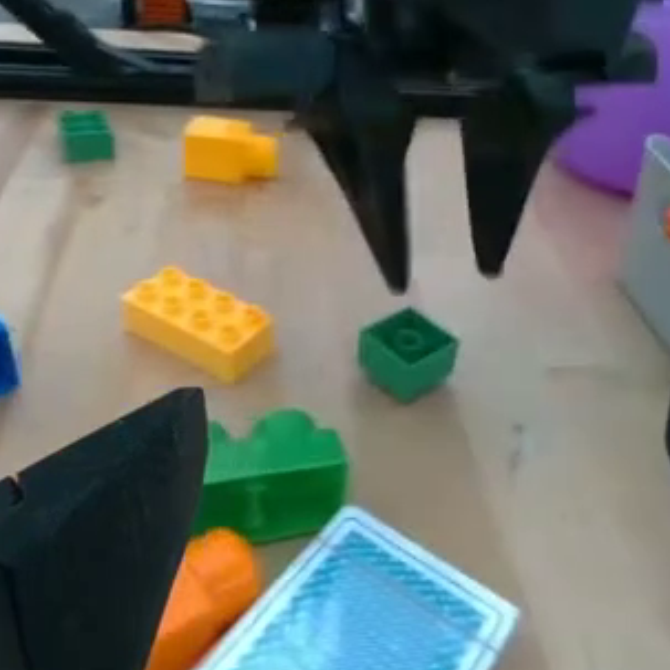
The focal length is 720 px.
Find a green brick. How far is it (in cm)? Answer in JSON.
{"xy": [410, 346], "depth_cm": 32.1}
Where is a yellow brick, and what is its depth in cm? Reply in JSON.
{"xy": [182, 312], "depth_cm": 31.5}
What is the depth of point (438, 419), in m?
0.308
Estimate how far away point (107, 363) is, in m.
0.313
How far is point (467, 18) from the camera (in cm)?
23.7
